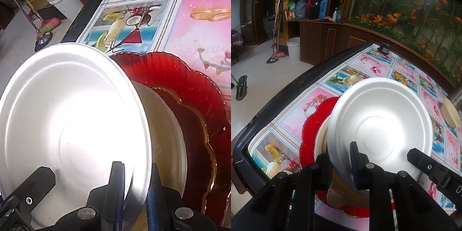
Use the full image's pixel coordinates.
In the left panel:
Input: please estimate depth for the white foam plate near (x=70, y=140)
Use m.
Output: approx. 0.183 m
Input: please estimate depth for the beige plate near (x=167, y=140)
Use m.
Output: approx. 0.136 m
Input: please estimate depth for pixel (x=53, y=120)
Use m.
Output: approx. 0.183 m
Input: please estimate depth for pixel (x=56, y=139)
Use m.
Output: approx. 0.186 m
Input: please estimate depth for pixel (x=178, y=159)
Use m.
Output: approx. 0.131 m
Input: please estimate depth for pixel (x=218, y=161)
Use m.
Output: approx. 0.137 m
